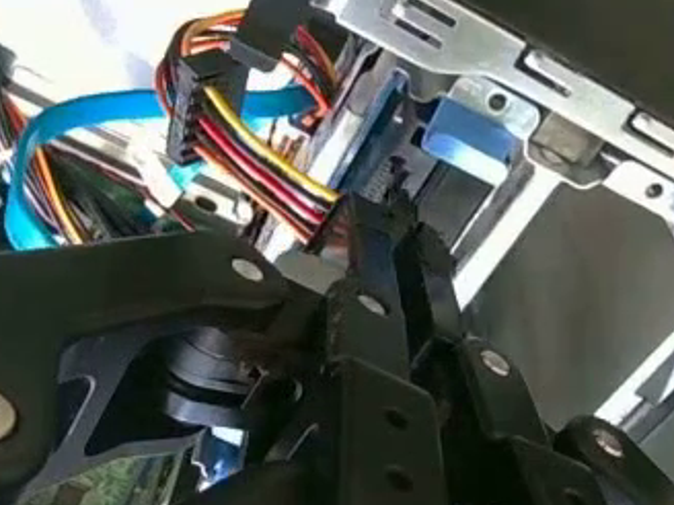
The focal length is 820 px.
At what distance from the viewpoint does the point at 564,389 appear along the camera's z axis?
0.24m

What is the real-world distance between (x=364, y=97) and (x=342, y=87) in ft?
0.11

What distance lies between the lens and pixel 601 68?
13.2 centimetres

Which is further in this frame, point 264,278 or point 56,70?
point 56,70

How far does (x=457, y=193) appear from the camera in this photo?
6.61 inches

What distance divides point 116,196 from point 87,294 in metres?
0.20

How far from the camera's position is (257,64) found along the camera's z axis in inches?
5.52

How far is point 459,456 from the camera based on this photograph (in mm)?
116

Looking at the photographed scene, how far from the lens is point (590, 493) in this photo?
99mm

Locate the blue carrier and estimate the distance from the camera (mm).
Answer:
[467, 138], 152 mm

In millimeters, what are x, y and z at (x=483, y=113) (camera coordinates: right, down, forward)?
(27, -26, 154)

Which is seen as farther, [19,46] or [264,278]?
[19,46]

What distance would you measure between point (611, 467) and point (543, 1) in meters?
0.07

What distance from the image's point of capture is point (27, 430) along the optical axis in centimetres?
7.3

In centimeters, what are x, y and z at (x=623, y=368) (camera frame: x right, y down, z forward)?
(6.5, 2.6, 18.2)

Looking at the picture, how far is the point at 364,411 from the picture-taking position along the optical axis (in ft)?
0.30

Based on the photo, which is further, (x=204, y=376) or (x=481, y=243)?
(x=481, y=243)

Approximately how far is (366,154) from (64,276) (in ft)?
0.29
